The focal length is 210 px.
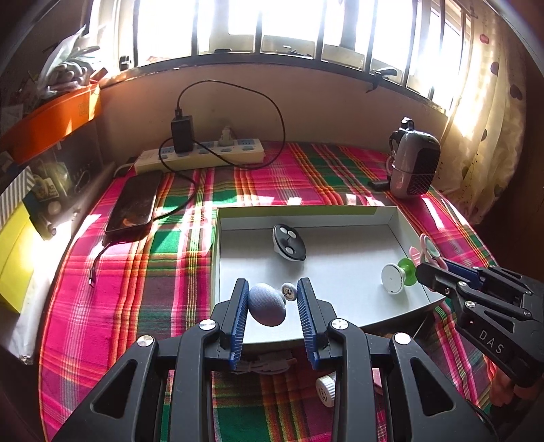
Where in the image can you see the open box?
(217, 258)

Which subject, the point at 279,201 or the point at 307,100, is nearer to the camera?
the point at 279,201

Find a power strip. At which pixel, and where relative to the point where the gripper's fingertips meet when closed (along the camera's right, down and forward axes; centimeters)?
(201,156), offset (-13.0, -17.1, 22.3)

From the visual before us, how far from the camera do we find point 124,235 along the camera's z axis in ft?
0.748

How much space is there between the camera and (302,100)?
422 mm

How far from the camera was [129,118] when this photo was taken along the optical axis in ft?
1.157

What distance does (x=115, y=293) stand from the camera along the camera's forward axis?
0.571 ft

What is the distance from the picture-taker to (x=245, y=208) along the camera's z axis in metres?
0.230

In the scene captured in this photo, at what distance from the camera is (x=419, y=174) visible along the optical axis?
0.295m

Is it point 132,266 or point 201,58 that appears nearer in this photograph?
point 132,266

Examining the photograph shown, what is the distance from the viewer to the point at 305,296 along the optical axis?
0.331ft

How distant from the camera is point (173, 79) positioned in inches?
12.92

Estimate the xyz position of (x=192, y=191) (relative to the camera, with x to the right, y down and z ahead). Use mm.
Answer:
(-125, -61, 309)

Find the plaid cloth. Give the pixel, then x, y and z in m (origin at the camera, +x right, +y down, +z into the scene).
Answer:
(135, 278), at (-0.149, 0.052, 0.190)

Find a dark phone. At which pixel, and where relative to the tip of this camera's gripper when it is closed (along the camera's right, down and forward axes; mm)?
[134, 205], offset (-199, -71, 126)

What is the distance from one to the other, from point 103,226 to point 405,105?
0.763 metres

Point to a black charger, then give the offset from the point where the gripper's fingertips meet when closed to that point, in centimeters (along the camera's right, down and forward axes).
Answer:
(181, 133), offset (-16.7, -21.6, 20.2)

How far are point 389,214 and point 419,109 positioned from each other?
493 millimetres

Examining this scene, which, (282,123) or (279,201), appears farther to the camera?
(282,123)

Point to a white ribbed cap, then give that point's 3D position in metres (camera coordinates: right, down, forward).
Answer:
(326, 389), at (0.038, 0.112, 0.113)

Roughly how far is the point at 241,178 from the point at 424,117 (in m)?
0.624

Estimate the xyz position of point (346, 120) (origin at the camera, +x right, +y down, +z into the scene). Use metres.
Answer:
(0.194, -0.287, 0.468)

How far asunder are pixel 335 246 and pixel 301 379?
0.155 metres
